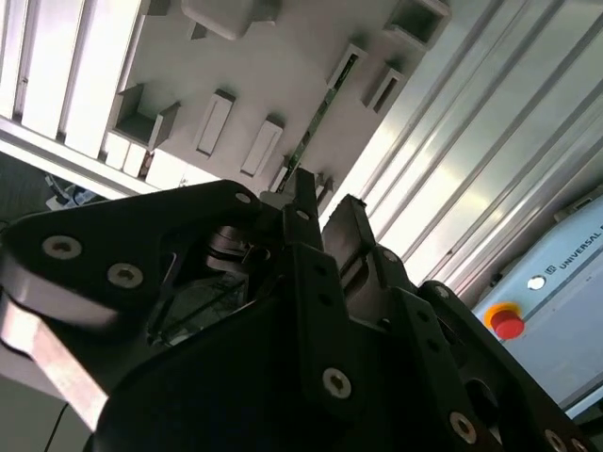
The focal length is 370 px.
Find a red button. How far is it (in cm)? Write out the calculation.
Pixel: (507, 325)
Edges: (501, 311), (514, 337)
Apparent size = √((514 − 501)² + (337 − 311)²) = 29 px
Actual size ≈ 3.0 cm
Distance from the camera = focal length × actual size / apparent size = 370 × 3.0 / 29 = 38.3 cm
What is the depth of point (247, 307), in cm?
8.2
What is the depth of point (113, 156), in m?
0.354
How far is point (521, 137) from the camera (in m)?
0.332
